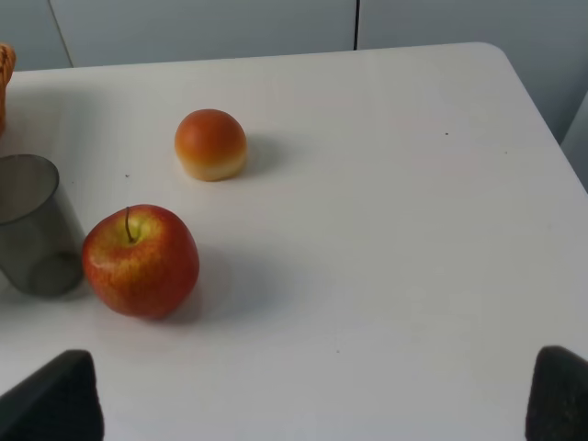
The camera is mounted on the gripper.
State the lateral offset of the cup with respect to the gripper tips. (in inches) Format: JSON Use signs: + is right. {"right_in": -6.9}
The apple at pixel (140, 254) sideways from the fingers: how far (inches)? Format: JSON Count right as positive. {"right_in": -4.2}
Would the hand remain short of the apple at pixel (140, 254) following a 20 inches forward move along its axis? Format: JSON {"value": false}
